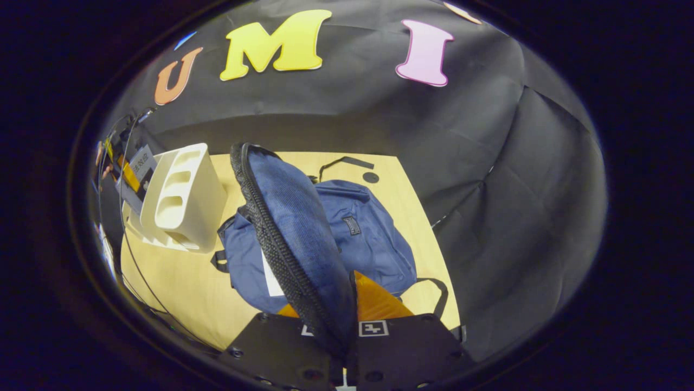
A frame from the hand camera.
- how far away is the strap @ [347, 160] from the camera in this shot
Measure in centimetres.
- 65.2 centimetres
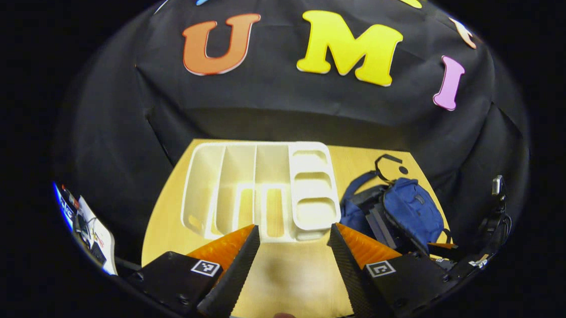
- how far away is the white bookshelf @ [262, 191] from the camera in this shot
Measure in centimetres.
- 51.0 centimetres
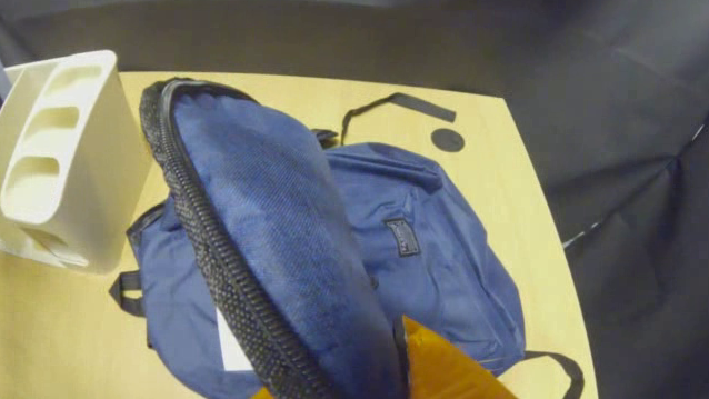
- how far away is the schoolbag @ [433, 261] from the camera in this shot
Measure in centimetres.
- 39.0 centimetres
